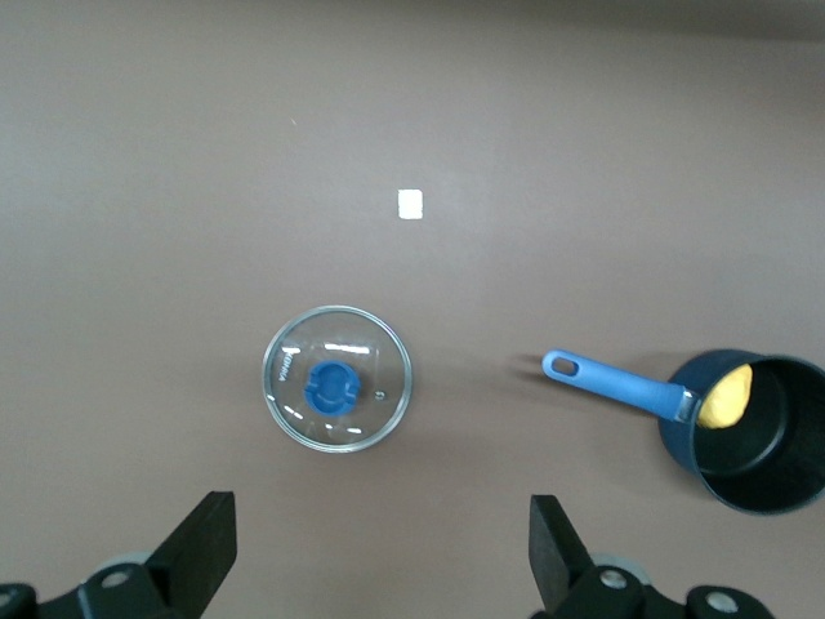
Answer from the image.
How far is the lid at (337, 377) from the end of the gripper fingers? Approximately 381 millimeters.
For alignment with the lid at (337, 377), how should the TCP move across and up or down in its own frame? 76 millimeters left; 37 millimeters down.
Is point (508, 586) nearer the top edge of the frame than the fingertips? No.
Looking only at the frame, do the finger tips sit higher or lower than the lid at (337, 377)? Lower.
